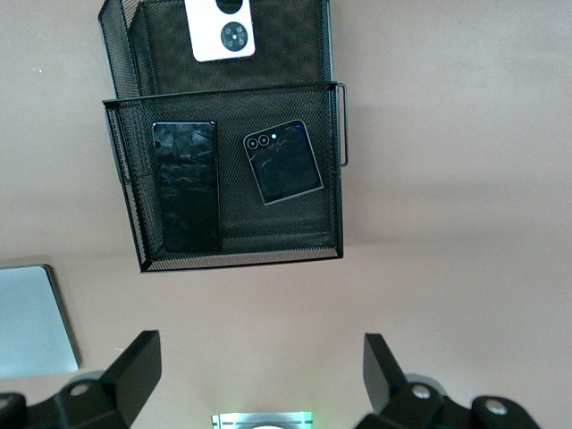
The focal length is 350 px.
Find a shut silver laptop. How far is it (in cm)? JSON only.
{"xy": [31, 316], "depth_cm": 60.1}
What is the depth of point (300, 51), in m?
0.49
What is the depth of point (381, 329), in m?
0.62
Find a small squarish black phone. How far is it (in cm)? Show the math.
Location: (283, 161)
Edge pixels: (272, 127), (293, 196)
Size in pixels = sqrt((293 - 272)^2 + (196 - 127)^2) = 72 px
Actual size: about 8.7 cm
Depth = focal length * actual size / size in pixels = 350 * 8.7 / 72 = 42.3 cm
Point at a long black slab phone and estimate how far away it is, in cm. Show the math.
Location: (186, 187)
Edge pixels: (184, 122), (188, 251)
Size in pixels = sqrt((188 - 184)^2 + (251 - 122)^2) = 129 px
Actual size: about 15.4 cm
Depth = focal length * actual size / size in pixels = 350 * 15.4 / 129 = 41.8 cm
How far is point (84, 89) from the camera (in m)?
0.50
